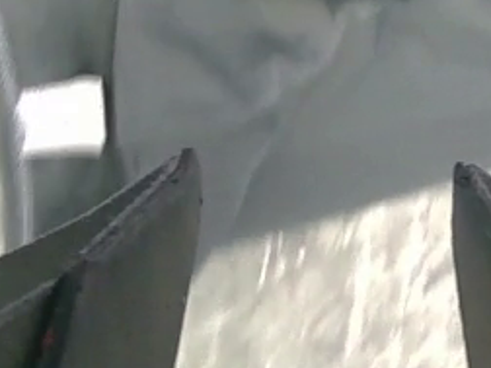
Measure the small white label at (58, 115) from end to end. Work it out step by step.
Real size ≈ 3.2 cm
Opposite edges: (18, 115), (104, 115)
Apparent size = 104 - 18 = 86 px
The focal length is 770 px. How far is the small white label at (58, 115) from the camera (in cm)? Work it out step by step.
Depth = focal length × real size / apparent size = 770 × 3.2 / 86 = 28.7 cm
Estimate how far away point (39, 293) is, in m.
0.082
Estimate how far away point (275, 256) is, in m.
0.351
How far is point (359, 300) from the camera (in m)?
0.376
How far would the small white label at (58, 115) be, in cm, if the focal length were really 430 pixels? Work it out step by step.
Depth = focal length × real size / apparent size = 430 × 3.2 / 86 = 16.0 cm
